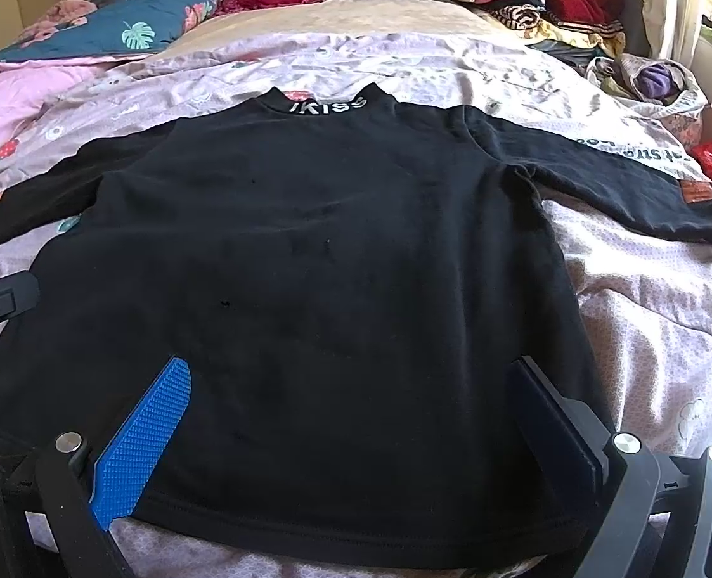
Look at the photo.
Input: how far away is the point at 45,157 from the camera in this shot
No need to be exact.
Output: 16 inches
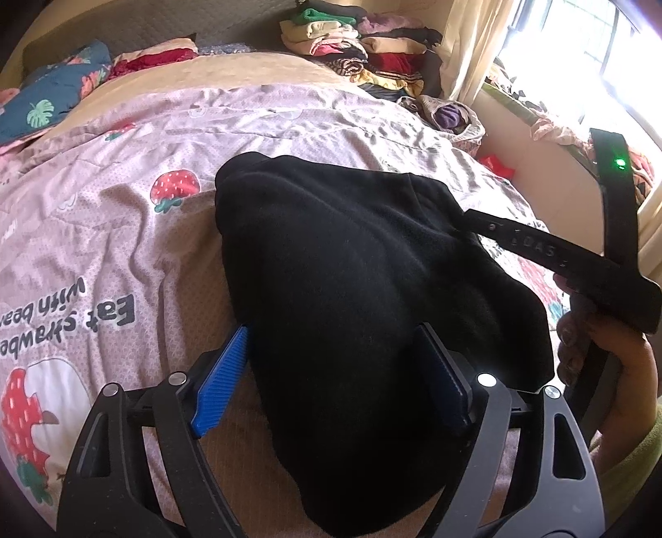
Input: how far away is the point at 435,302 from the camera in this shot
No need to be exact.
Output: 5 inches
